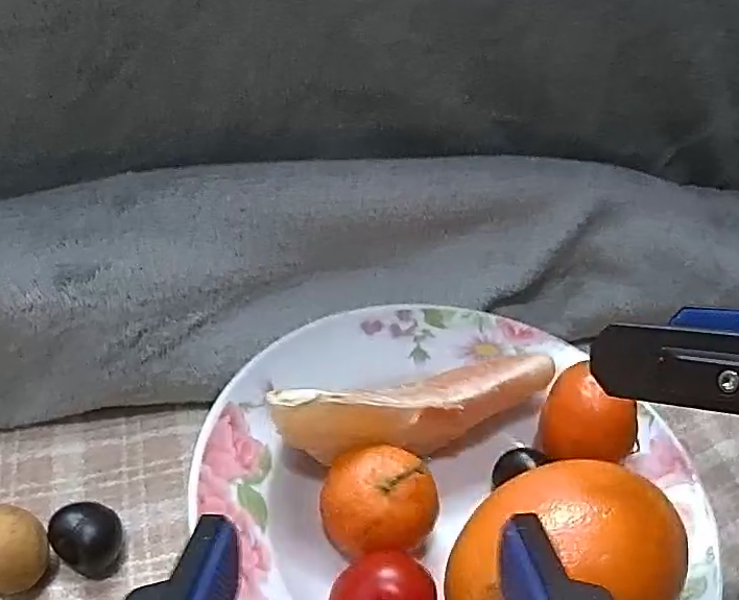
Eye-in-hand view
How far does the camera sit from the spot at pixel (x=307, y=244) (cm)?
24.8 cm.
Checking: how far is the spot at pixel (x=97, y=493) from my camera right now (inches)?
8.0 in.
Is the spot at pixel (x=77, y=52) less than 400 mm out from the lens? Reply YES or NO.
YES.
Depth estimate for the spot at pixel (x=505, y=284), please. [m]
0.280 m.
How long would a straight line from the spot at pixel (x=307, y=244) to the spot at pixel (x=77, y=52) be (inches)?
4.5 in.
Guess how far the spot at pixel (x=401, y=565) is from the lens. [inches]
6.6 in.
